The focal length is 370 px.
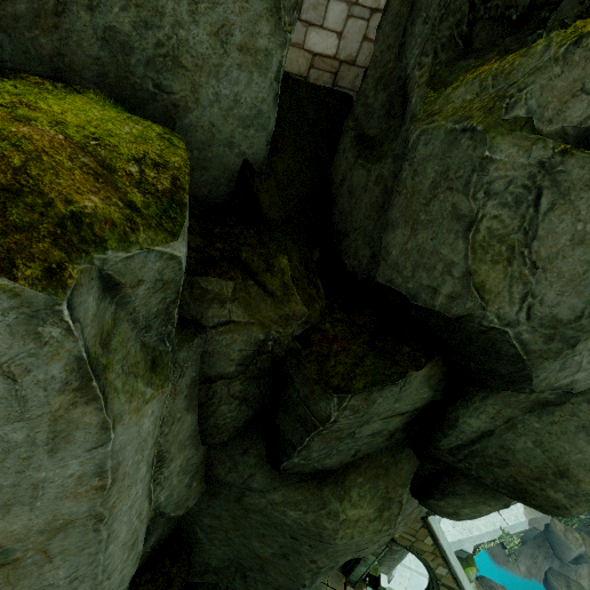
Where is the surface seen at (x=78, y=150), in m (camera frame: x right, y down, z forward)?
(-1.29, -0.86, 2.02)

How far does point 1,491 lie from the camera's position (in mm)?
2044

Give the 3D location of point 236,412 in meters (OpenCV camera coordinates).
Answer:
(-0.69, 1.32, 4.24)

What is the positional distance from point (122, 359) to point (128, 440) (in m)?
0.66

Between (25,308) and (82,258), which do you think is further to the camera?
(82,258)

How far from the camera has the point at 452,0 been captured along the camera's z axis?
3084 millimetres

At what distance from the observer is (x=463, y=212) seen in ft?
9.34

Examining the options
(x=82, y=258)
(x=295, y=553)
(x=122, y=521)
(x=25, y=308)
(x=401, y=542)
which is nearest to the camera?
(x=25, y=308)

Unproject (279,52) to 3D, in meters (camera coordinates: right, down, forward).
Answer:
(-0.15, -2.19, 3.13)

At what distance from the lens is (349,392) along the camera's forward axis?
334 cm

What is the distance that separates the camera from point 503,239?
280 centimetres

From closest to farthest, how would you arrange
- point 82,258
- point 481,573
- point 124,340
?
point 82,258 → point 124,340 → point 481,573

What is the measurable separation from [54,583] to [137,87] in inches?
155

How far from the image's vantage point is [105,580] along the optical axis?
10.9ft

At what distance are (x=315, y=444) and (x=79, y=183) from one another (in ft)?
11.1

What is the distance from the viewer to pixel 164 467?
12.5 ft

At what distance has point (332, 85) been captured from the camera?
5.54 m

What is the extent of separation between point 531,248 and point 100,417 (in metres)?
3.10

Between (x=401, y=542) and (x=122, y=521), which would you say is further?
(x=401, y=542)

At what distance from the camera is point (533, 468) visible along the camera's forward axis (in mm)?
4520

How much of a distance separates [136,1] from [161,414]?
3.21 meters

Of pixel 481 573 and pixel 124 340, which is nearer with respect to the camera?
pixel 124 340

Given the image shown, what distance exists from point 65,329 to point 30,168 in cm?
85
